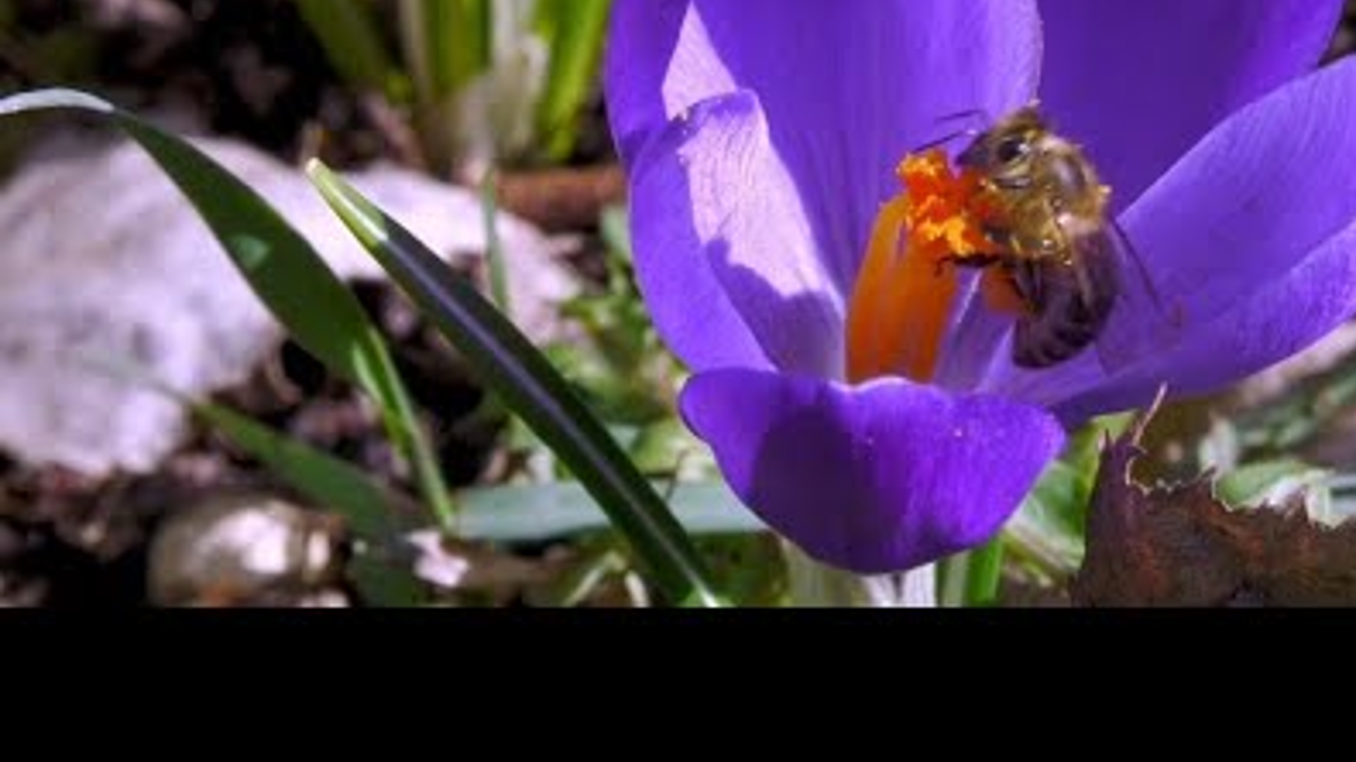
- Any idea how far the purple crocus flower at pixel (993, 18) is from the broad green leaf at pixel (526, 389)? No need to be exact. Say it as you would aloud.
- Twenty-nine millimetres.
